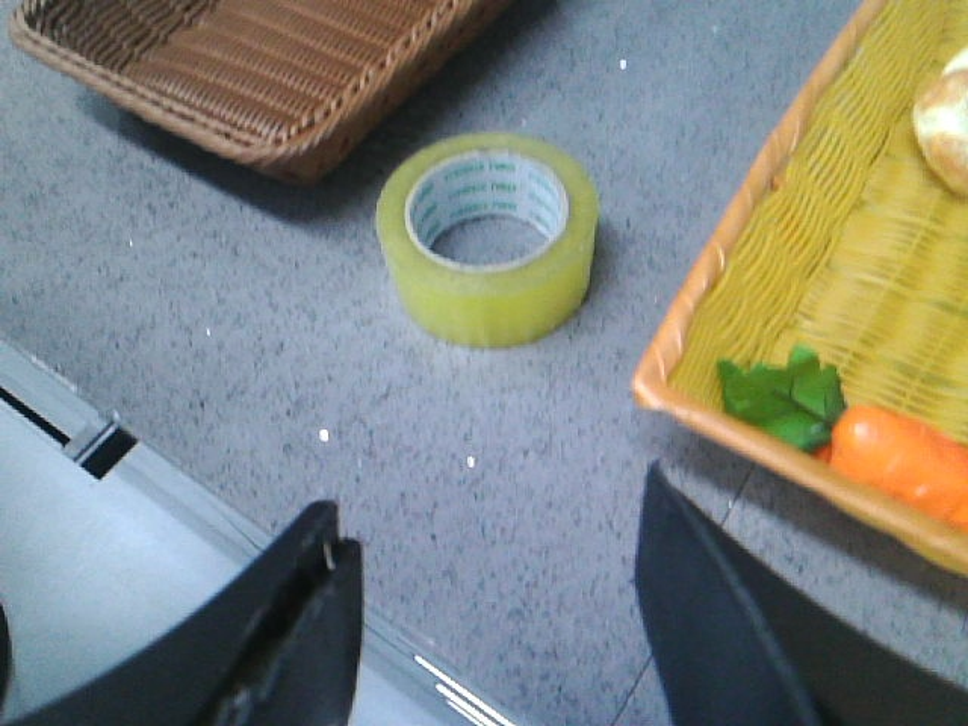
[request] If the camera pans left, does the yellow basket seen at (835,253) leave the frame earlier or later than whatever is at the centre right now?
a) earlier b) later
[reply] a) earlier
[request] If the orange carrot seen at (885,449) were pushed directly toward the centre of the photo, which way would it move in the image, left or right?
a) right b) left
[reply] b) left
